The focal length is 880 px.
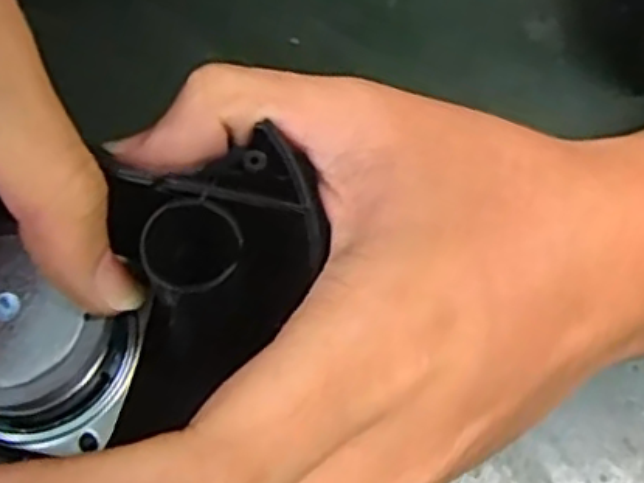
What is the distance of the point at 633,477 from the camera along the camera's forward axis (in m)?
0.240

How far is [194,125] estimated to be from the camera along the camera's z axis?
19.4cm

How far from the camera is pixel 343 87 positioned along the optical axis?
198 millimetres

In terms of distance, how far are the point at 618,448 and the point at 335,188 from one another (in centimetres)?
11.3

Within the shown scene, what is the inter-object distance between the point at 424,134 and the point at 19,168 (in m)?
0.084

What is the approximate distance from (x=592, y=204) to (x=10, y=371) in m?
0.130

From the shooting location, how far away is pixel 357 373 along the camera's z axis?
0.151m

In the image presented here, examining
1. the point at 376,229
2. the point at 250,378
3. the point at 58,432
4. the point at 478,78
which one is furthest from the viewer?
the point at 478,78

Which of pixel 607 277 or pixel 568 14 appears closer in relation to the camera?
pixel 607 277

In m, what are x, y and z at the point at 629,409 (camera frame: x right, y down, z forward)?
(0.082, 0.045, 0.243)

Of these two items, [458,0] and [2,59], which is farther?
[458,0]

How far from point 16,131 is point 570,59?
0.573ft

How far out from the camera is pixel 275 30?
271mm

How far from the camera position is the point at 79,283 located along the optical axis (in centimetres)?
17.9

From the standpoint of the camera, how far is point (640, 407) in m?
0.244

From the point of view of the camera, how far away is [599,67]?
273 mm

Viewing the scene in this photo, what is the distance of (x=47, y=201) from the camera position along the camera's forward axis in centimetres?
17.0

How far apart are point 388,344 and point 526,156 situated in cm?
6.3

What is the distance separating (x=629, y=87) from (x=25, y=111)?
0.183 metres

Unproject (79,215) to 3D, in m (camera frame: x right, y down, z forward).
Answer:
(-0.049, -0.005, 0.174)

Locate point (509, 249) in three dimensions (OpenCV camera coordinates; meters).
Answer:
(0.037, 0.002, 0.178)

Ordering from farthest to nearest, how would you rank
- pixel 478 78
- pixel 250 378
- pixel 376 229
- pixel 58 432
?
1. pixel 478 78
2. pixel 58 432
3. pixel 376 229
4. pixel 250 378

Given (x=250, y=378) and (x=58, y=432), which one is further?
(x=58, y=432)
